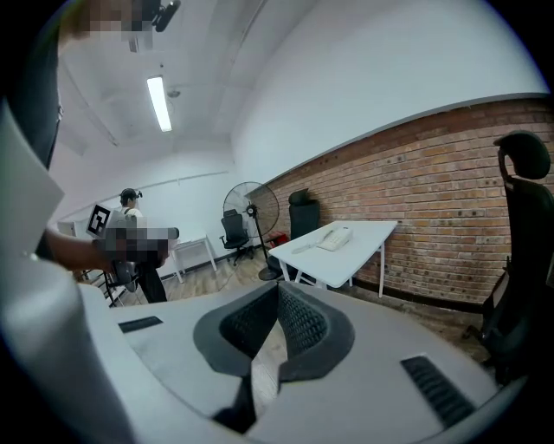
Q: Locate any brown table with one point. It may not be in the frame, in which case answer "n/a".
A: n/a
Q: Find the distance between the spot at (230, 220) and the camera. (Unit: millimetres)
A: 2963
Q: Where in the image can you see any table? It may not be in the frame, in which case answer "n/a".
A: (367, 237)
